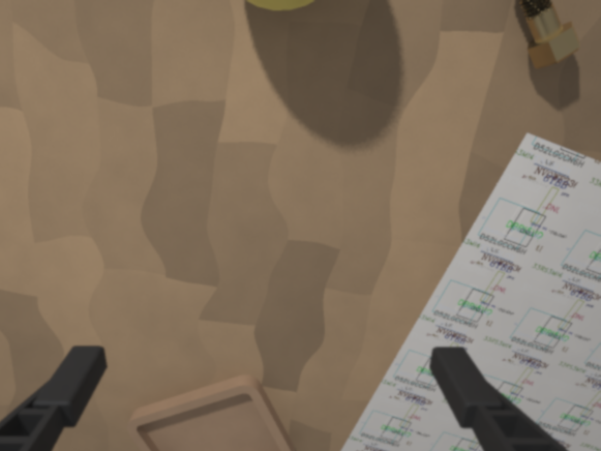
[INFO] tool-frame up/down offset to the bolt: Up by 0.08 metres.
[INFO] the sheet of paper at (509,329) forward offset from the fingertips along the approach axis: 0.15 metres.
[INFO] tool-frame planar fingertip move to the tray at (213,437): Left by 0.04 metres, down by 0.19 metres.
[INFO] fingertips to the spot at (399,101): Right by 0.07 metres, up by 0.05 metres, forward by 0.15 metres.
